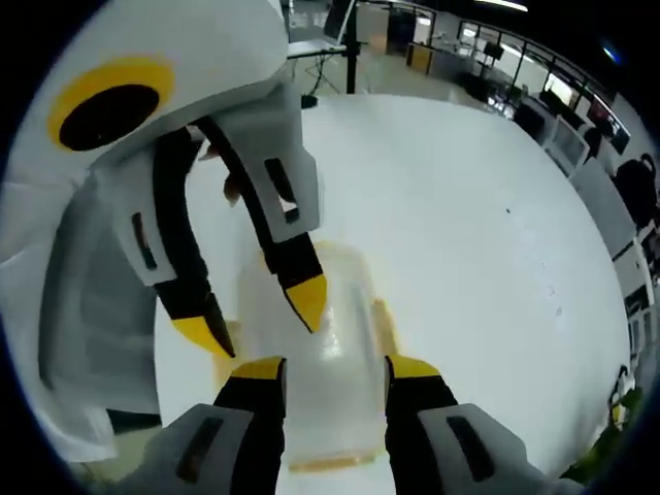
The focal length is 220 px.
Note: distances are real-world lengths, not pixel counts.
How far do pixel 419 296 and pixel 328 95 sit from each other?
604 millimetres

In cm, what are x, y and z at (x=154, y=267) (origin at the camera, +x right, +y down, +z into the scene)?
(-8.2, 0.6, 7.5)

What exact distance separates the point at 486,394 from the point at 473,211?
0.270 metres

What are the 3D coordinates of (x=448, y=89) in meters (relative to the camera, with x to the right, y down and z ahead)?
(2.123, -3.061, 2.766)

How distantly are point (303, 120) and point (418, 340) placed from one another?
19.07 inches

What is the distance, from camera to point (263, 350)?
20.4cm

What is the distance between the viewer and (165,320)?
211 mm

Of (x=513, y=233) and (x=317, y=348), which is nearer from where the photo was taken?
(x=317, y=348)

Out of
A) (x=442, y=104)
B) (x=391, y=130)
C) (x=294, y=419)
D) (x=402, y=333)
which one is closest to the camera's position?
(x=294, y=419)

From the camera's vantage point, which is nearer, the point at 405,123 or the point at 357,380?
the point at 357,380

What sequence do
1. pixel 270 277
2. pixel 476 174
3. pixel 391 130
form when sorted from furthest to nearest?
pixel 391 130
pixel 476 174
pixel 270 277

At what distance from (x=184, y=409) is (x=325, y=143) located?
1.550 feet

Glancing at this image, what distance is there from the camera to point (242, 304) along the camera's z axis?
227mm

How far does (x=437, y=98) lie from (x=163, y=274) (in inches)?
145.53

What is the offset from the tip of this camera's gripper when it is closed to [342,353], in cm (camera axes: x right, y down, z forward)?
(-0.2, 4.5, 7.6)

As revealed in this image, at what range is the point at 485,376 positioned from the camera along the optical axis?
0.179 m

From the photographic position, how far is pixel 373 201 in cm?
30.1

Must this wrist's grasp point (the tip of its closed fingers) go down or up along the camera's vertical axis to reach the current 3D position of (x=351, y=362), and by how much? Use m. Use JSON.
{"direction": "down", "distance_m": 0.053}

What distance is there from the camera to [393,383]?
7.9 cm

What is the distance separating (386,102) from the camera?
0.500 metres

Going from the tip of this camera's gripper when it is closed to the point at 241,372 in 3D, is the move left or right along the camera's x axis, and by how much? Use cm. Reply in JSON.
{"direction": "left", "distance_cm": 5.1}

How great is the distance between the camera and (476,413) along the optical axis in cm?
4.6

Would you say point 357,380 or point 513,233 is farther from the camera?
point 513,233

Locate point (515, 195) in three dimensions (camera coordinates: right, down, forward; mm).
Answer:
(380, -123, 328)

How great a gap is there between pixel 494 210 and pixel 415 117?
12.95 inches

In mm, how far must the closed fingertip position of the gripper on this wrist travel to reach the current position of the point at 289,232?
81

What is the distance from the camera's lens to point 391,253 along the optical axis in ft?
0.852
